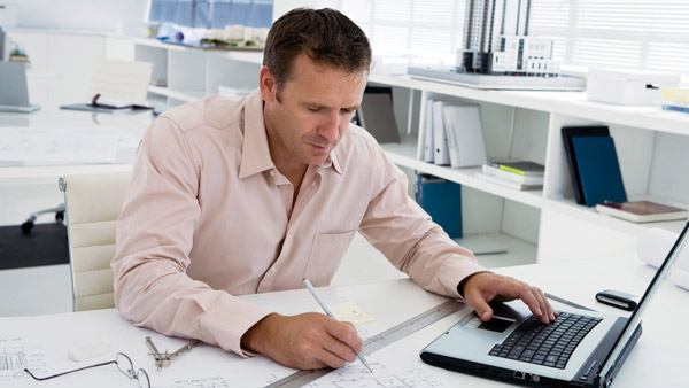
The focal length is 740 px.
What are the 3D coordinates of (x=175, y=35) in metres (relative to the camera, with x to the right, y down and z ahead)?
(-1.21, -1.13, 5.25)

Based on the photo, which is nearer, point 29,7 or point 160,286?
point 160,286

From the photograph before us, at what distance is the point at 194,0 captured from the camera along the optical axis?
265 inches

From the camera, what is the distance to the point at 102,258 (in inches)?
64.9

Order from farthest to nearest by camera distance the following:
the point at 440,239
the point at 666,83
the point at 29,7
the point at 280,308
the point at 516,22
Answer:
the point at 29,7 → the point at 516,22 → the point at 666,83 → the point at 440,239 → the point at 280,308

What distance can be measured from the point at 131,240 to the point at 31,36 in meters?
6.71

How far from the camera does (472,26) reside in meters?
2.76

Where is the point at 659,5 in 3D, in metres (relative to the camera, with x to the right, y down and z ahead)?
(1.12, -0.67, 2.62)

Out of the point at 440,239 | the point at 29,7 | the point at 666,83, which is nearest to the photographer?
the point at 440,239

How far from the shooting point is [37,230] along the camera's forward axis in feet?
13.8

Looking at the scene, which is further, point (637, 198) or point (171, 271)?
point (637, 198)

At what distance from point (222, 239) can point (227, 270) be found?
0.07 metres

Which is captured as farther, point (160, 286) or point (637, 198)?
point (637, 198)

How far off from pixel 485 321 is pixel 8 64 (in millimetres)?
2821

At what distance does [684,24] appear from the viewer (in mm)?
2521

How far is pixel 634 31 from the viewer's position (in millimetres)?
2730

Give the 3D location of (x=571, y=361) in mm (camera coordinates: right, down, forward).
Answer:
(353, 260, 1147)

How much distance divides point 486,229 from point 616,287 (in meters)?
1.48

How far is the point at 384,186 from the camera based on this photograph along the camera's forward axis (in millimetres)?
1694

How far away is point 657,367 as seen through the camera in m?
1.22

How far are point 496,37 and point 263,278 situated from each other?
156 cm

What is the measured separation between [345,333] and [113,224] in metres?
0.78

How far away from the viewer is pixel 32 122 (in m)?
3.14
